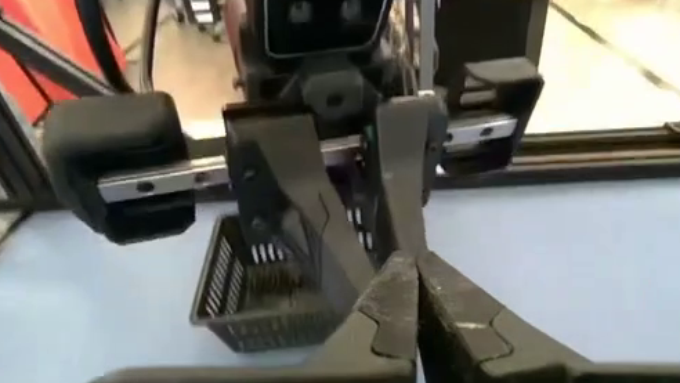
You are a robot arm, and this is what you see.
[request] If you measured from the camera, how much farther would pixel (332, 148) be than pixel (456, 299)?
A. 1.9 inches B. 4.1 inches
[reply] B.
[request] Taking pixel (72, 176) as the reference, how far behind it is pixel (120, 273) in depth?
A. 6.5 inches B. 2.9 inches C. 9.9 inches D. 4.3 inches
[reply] C.
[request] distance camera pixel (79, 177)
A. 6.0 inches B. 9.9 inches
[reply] A.
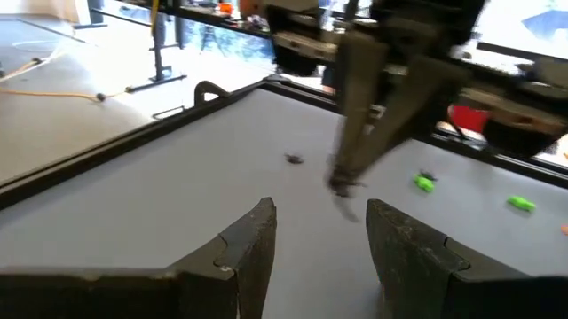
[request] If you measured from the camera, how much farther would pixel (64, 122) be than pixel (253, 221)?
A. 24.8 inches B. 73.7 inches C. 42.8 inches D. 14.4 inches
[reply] B.
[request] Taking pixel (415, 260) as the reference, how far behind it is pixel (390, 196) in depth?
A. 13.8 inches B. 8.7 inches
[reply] A.
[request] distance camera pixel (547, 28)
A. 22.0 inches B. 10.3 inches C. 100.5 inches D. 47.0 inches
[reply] C.
